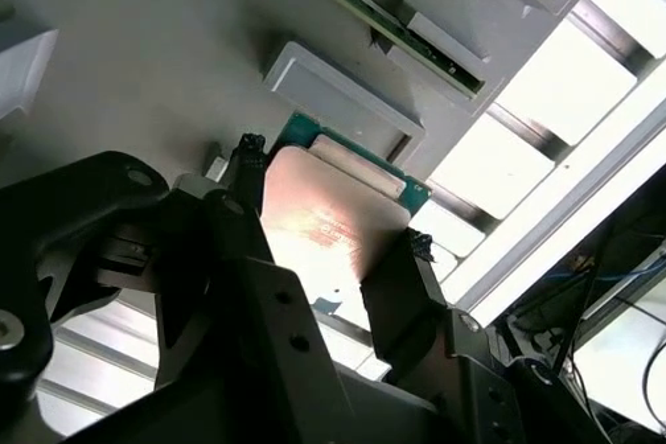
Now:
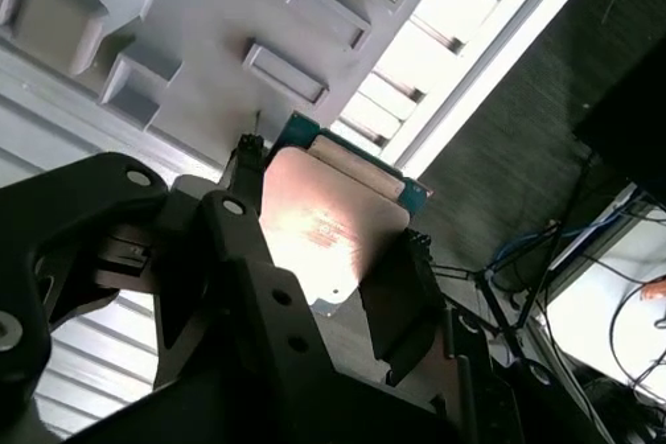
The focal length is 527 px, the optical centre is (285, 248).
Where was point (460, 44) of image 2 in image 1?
[562, 145]
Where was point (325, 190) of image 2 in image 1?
moved
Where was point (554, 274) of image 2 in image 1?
[586, 321]
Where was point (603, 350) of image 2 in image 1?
[635, 398]
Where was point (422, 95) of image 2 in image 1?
[494, 221]
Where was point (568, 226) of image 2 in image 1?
[604, 267]
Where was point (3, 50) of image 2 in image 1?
out of view
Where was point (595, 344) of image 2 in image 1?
[626, 392]
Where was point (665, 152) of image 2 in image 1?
out of view
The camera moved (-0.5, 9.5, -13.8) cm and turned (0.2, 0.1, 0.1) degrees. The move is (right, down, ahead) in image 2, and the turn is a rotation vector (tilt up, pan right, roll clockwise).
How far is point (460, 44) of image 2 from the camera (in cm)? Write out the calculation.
Match in image 1: (562, 145)
Lens distortion: small
With the camera's turn undone = (562, 145) rotated by (-0.2, -0.1, -0.1) degrees = (560, 147)
Parallax in y = 147 − 44 = 103 px
Pixels from centre = 147 − 248 = -101 px
Depth = (focal length × move down − pixels from centre × move ahead) ÷ parallax = (527 × 9.5 − (-101) × (-13.8)) ÷ 103 = (5006.5 − 1393.8) ÷ 103 = 3612.7 ÷ 103 = 35.1 cm
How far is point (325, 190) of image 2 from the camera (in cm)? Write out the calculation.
Match in image 1: it moved, so can't triangulate
Estimated depth ≈ 13.9 cm
